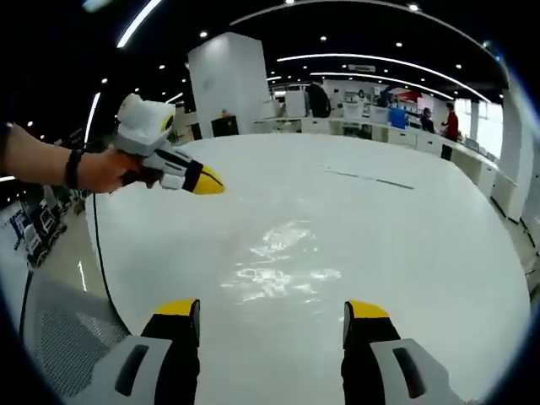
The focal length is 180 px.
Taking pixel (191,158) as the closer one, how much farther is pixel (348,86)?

288.5 centimetres

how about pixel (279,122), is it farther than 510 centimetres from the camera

No

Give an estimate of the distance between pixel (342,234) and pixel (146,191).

65.3 centimetres

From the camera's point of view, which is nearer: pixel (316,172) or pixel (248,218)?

Pixel (248,218)

